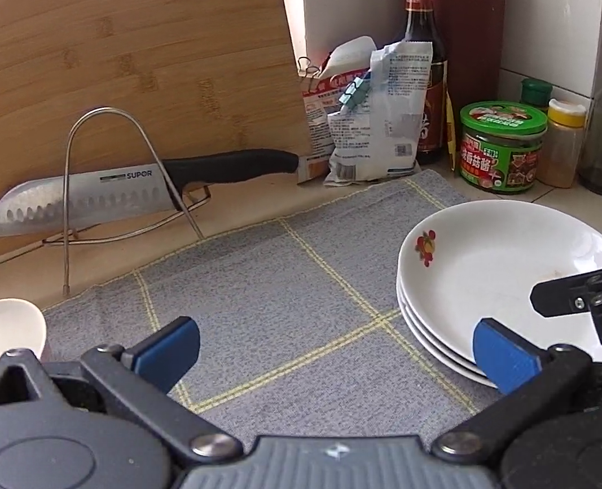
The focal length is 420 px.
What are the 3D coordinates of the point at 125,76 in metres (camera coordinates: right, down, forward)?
(-0.159, -0.145, 0.330)

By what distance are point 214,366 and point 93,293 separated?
0.14 meters

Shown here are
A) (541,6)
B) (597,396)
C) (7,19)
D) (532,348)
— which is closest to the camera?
(597,396)

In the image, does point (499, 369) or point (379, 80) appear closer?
point (499, 369)

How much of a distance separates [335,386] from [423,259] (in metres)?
0.11

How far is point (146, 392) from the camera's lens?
0.08 m

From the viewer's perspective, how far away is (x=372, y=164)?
45.0 cm

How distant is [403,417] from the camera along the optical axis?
0.23 metres

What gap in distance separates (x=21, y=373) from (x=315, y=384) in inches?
7.99

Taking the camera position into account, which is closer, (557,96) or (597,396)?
(597,396)

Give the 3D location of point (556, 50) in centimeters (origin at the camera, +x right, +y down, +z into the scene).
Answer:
(31.6, -24.1, 41.4)

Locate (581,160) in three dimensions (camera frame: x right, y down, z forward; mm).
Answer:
(338, -99, 420)

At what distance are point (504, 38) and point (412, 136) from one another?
226mm

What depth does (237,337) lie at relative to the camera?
0.983 feet

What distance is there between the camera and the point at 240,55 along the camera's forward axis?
1.217ft

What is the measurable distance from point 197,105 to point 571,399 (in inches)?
14.41

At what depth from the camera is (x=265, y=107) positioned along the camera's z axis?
0.39 metres

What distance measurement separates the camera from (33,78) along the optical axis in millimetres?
292

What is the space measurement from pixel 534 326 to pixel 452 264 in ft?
0.27

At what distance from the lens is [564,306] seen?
17.0 cm

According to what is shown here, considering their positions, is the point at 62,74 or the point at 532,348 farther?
the point at 62,74

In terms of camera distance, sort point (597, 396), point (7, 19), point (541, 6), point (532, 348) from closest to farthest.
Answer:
point (597, 396)
point (532, 348)
point (7, 19)
point (541, 6)

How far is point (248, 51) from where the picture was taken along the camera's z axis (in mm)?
373
